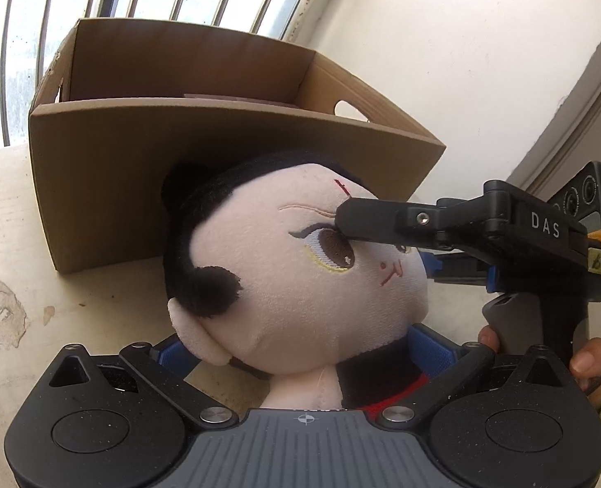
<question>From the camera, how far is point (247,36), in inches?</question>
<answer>The depth is 14.3 inches.</answer>
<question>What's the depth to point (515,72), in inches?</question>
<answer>About 15.6 inches.</answer>
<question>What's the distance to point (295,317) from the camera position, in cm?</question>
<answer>That's 11.6 centimeters.</answer>
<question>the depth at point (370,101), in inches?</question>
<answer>Estimated at 14.5 inches.</answer>
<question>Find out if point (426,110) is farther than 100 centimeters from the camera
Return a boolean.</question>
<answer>False</answer>
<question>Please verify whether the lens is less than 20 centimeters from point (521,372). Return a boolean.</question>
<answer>True</answer>
